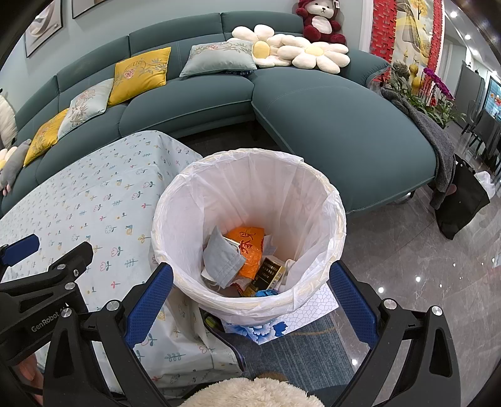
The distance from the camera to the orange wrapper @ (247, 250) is 0.356 m.
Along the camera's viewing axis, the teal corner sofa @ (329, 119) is 0.513 m out.
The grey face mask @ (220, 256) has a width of 0.073 m.
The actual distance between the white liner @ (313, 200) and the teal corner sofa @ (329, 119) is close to 0.369 m.
